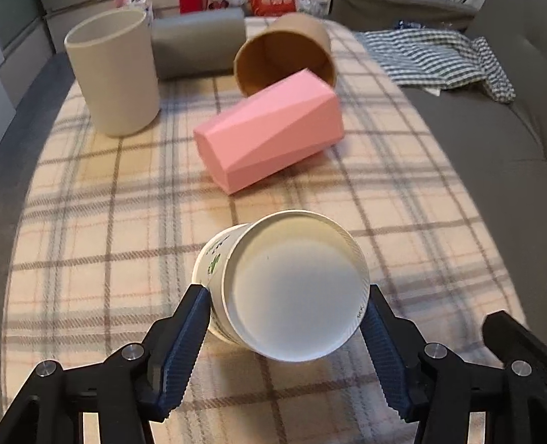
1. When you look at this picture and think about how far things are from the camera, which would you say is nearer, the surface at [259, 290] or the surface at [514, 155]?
surface at [259, 290]
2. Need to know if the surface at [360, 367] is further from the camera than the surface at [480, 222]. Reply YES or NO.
NO
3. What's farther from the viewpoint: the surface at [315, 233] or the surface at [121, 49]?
surface at [121, 49]
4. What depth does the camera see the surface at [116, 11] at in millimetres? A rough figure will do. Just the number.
201
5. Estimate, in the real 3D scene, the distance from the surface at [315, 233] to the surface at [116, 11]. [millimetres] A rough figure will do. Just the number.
259
